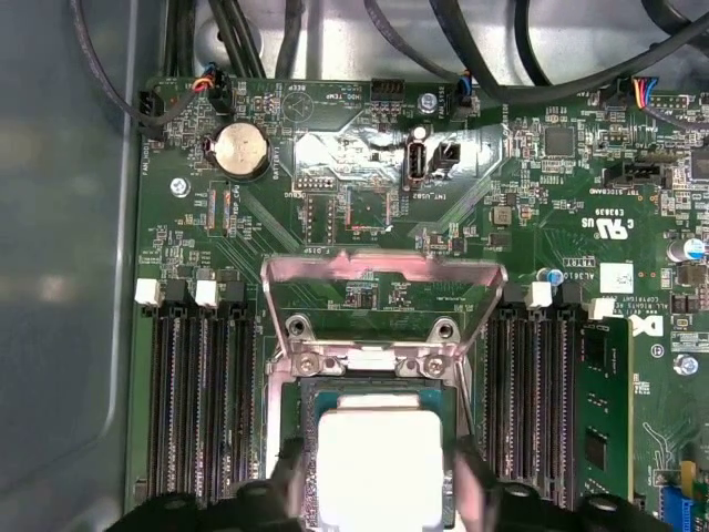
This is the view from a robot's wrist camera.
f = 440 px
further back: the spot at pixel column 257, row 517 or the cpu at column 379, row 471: the cpu at column 379, row 471
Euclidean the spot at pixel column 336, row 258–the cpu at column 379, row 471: 7.5cm
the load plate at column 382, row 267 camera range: 16.8cm
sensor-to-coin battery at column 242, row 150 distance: 16.3cm
